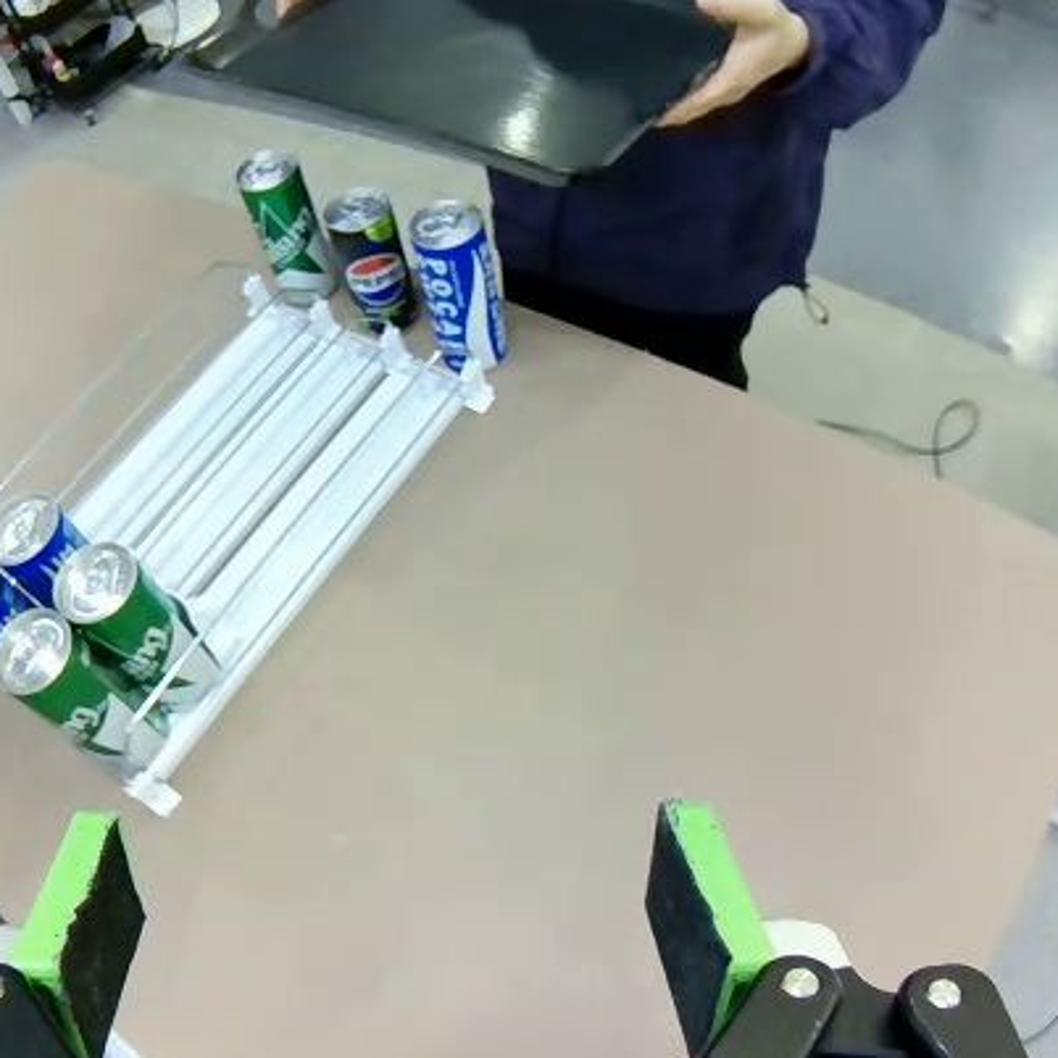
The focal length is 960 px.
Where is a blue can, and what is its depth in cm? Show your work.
Position in the image: (451, 240)
Endpoints: (425, 292), (497, 277)
Apparent size = √((497 − 425)² + (292 − 277)²) = 74 px
Actual size ≈ 5.2 cm
Distance = focal length × actual size / apparent size = 960 × 5.2 / 74 = 67.5 cm
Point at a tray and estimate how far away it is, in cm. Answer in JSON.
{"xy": [522, 56], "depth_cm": 59.2}
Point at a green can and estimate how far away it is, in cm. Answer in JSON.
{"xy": [269, 180], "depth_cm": 70.0}
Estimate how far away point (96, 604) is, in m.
0.498
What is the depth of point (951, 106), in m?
2.099
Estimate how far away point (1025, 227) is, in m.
1.843
